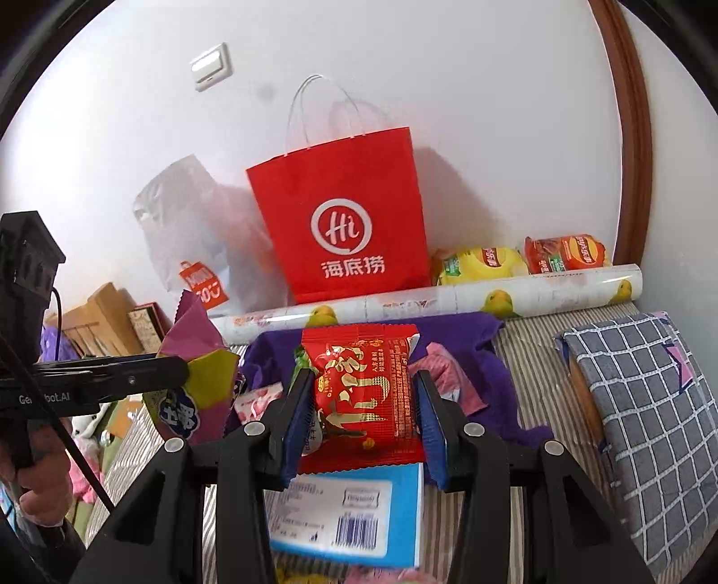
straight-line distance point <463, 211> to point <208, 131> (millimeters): 523
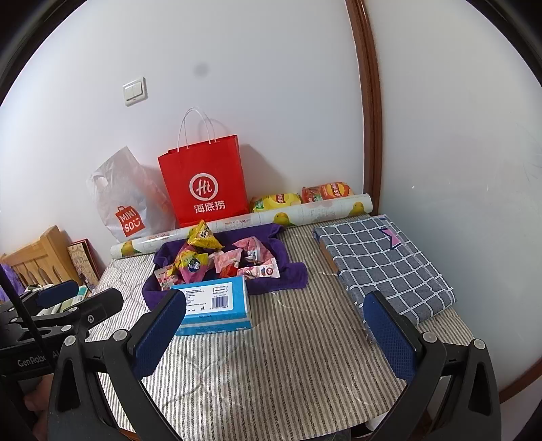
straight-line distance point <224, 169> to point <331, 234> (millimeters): 334
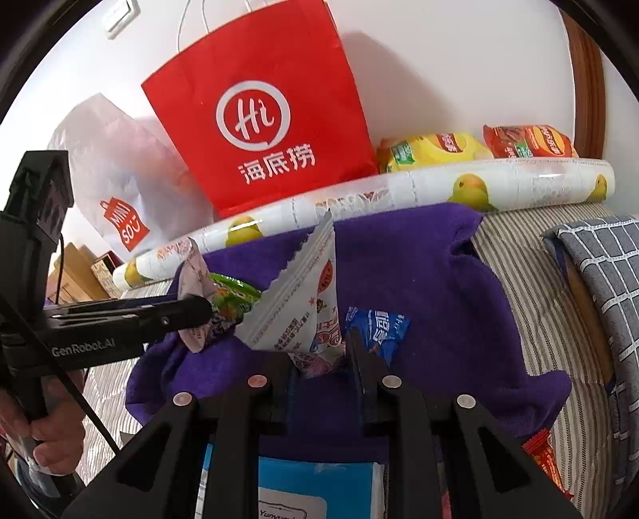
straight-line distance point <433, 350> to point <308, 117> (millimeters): 244
